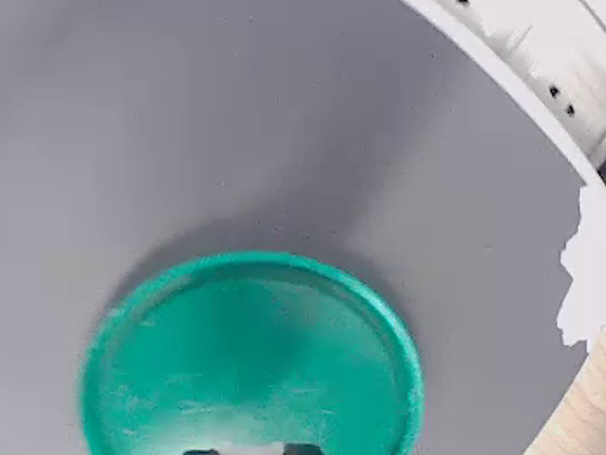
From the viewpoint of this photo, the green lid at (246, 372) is 0.110 m away.
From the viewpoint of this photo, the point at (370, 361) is 0.114 m away.
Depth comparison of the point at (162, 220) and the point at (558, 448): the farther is the point at (558, 448).
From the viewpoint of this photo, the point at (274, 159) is 0.114 m away.
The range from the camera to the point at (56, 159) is 0.105 m.
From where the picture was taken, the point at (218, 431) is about 0.109 m away.
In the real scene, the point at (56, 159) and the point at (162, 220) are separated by 0.031 m, point to point.
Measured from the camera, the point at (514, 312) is 0.125 m away.
